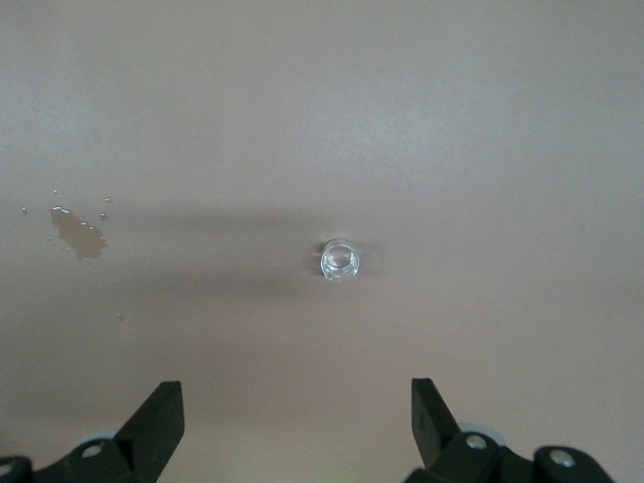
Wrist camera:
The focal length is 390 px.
In camera coordinates, the spot at pixel 520,42 has a depth of 20.3 in.
The distance from the camera to the spot at pixel 103,211 is 22.0 in.
The range from the camera to the spot at pixel 223,131 is 21.1 in.
In this image, the depth of the spot at pixel 201,366 is roughly 23.9 in.
The range from the camera to the spot at pixel 561,174 is 21.6 in.
From the lens, the spot at pixel 268,31 is about 20.1 in away.
Between the spot at pixel 520,42 and the spot at pixel 268,31, the distance is 13.3 in.
The camera depth at the spot at pixel 247,386 is 24.2 in.
